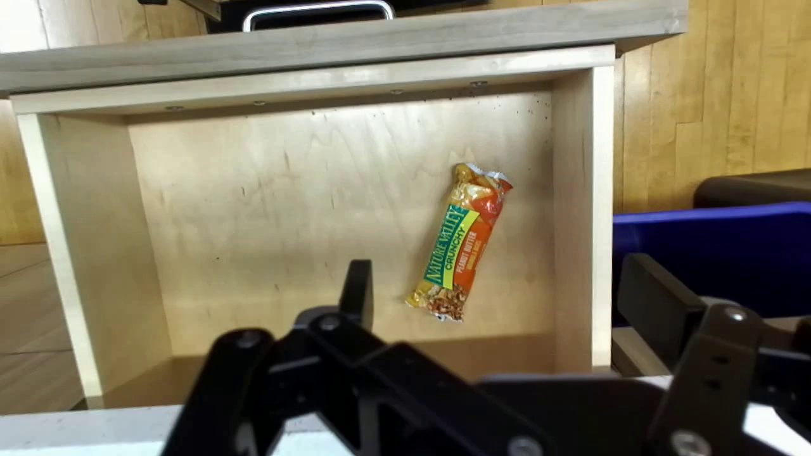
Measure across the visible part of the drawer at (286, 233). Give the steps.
Actual span ≈ 36.3 cm
Endpoints: (50, 252), (611, 207)
Span in the image = sqrt((611 - 50)^2 + (252 - 207)^2) = 563 px
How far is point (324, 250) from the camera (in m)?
0.394
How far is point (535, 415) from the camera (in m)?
0.084
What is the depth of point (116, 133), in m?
0.364
